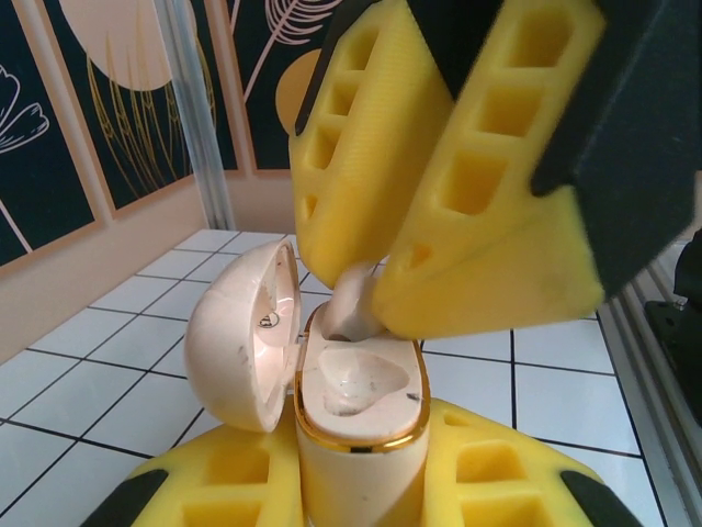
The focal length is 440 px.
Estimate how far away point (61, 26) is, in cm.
58.2
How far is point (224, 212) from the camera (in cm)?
91.0
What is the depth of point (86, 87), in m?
0.621
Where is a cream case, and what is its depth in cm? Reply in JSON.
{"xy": [357, 440], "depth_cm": 6.1}
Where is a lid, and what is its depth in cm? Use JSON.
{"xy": [247, 335], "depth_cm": 6.1}
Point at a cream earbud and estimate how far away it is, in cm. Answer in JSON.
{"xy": [351, 306], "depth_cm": 8.6}
